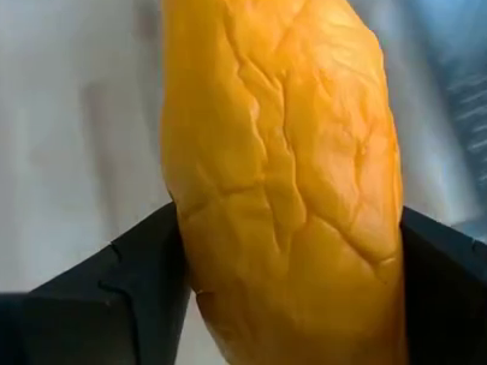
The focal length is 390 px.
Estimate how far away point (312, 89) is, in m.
0.08
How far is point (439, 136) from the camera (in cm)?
35.5
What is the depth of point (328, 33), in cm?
8.1
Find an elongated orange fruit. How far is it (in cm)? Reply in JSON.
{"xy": [281, 163], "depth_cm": 7.3}
